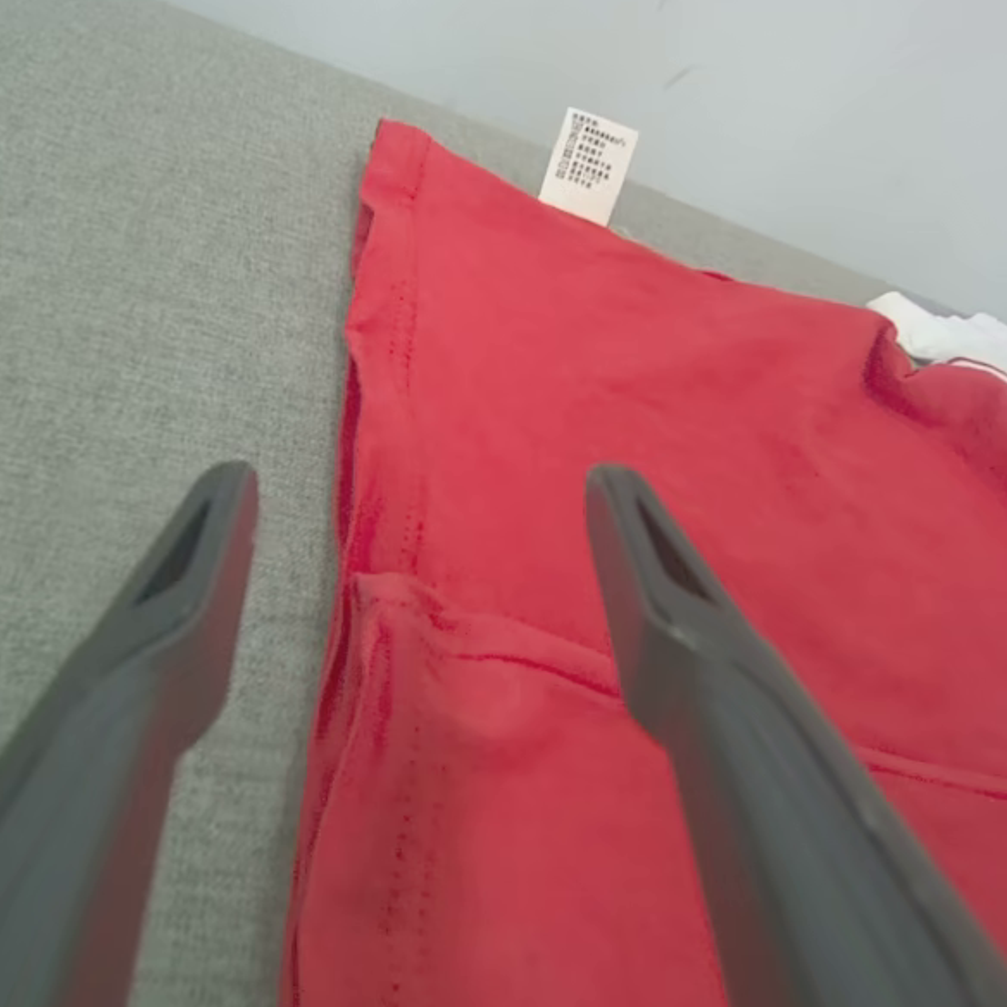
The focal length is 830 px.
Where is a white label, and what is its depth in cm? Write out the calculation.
Position in the image: (592, 150)
Edge pixels: (571, 212), (605, 120)
Size in pixels = √((605 − 571)² + (212 − 120)²) = 98 px
Actual size ≈ 3.0 cm
Distance = focal length × actual size / size in pixels = 830 × 3.0 / 98 = 25.4 cm
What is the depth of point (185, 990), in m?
0.113
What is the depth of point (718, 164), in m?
0.540
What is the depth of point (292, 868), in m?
0.126
